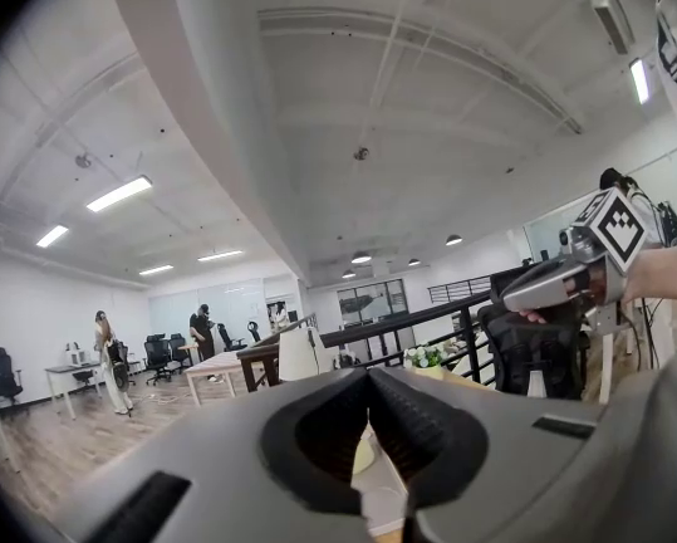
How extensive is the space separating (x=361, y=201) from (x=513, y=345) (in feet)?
13.483

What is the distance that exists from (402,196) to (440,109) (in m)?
2.272

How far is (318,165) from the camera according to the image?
116.91 inches

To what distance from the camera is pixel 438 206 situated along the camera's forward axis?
4.694 meters

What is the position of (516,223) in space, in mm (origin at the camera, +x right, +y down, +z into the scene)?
(5173, -1476, 4082)

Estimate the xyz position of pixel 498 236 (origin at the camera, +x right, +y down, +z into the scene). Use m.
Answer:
(4.963, -1.128, 4.711)

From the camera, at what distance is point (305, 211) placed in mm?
4317

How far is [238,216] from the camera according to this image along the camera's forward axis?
4098 millimetres

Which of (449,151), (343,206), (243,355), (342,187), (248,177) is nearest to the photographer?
(243,355)

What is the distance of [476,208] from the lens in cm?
458.7

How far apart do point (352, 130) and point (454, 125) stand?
5.312 ft

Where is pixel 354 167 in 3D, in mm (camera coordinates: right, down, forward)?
(261, -1845, 3123)

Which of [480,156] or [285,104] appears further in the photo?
[480,156]

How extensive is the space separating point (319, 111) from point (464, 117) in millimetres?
2150

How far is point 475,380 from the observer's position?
3.539 ft

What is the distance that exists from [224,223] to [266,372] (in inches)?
169.48

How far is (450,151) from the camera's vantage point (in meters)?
2.765

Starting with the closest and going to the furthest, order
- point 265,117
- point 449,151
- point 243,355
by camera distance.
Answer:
point 243,355
point 265,117
point 449,151

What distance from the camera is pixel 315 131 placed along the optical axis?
2291 mm

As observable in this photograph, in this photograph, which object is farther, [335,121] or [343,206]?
[343,206]

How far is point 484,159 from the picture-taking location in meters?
2.858

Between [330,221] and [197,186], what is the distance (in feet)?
10.230
